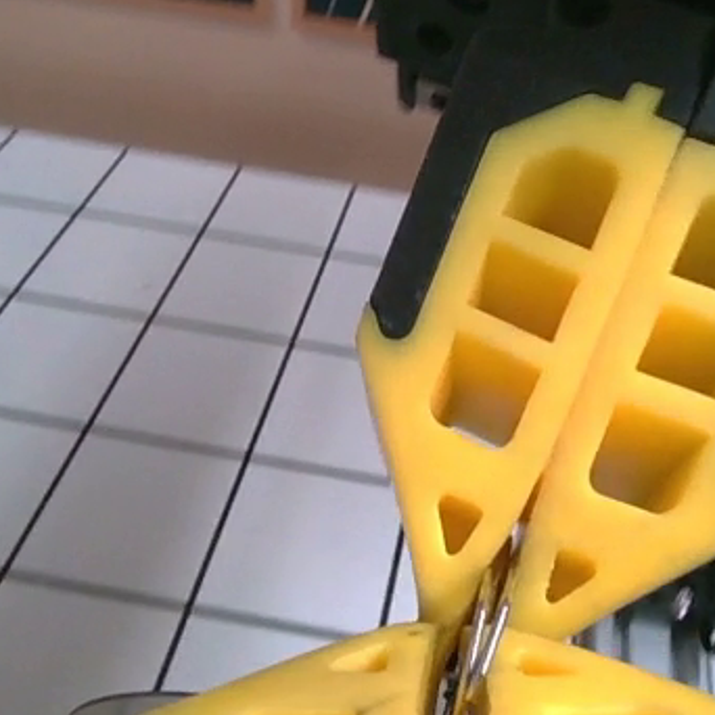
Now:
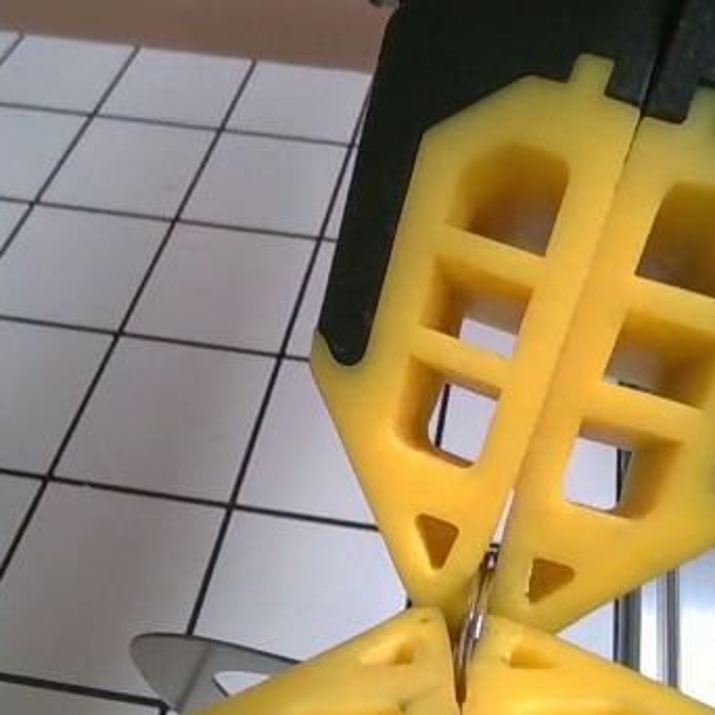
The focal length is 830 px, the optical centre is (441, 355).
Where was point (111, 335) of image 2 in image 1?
[79, 431]
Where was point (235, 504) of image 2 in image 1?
[192, 606]
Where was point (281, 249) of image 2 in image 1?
[253, 353]
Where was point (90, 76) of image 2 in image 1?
[79, 174]
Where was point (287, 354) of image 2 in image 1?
[253, 457]
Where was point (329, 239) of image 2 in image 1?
[301, 343]
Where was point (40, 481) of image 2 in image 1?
out of view
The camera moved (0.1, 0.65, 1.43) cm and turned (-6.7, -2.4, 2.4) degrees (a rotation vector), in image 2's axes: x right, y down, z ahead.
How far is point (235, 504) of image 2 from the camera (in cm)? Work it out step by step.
Match in image 1: (192, 606)
Lens distortion: small
Without the rotation = (192, 606) rotated by (6.7, 2.4, -2.4) degrees = (244, 510)
Disparity in x = 244 - 235 = 9 px, too small to triangulate
Depth by eye ≈ 42.8 cm
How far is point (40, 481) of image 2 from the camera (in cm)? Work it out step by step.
Match in image 1: out of view, so can't triangulate
Depth by eye ≈ 43.2 cm
